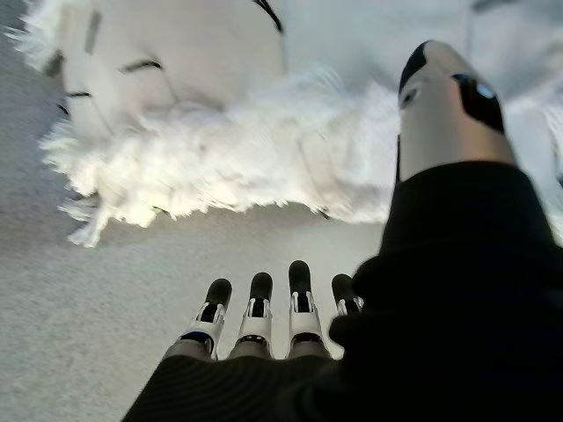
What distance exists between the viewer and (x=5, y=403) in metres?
0.26

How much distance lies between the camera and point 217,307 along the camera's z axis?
13.6 cm
